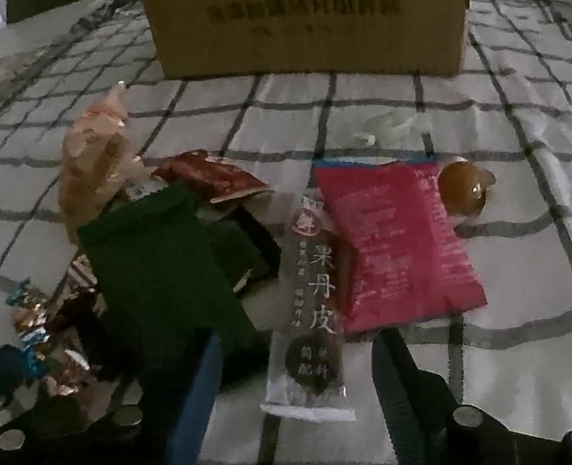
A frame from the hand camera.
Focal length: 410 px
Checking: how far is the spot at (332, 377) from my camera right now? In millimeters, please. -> around 125 millimeters
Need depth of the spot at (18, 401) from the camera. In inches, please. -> around 5.5 inches
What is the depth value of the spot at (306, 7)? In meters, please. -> around 0.242 meters
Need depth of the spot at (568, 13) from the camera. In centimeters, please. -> around 222.6 centimeters
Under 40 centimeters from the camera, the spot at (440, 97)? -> yep
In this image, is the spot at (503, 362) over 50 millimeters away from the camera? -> yep
